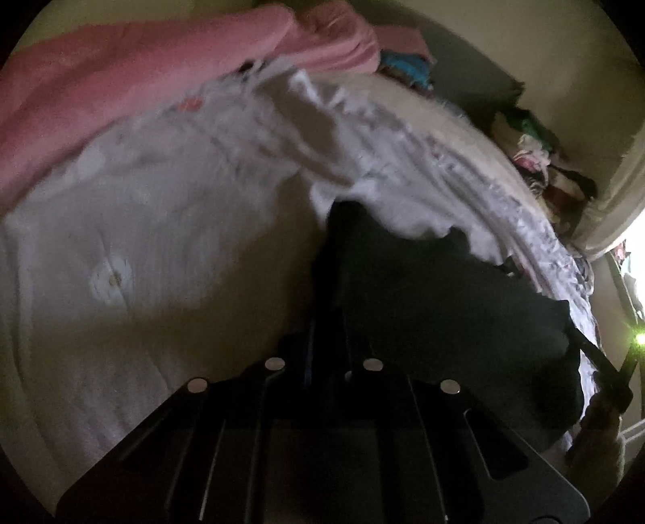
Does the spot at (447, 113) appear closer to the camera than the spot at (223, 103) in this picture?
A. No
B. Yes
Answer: A. No
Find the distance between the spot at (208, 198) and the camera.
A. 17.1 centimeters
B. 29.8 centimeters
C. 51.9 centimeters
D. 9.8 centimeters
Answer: A. 17.1 centimeters
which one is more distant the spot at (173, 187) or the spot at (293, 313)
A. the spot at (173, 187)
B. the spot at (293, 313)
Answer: A. the spot at (173, 187)
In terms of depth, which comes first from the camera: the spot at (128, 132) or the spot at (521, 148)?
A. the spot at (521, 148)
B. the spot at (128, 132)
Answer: B. the spot at (128, 132)
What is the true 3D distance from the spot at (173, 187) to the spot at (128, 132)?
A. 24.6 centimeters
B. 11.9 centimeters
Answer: B. 11.9 centimeters
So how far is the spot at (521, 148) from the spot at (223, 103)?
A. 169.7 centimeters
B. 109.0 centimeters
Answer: A. 169.7 centimeters
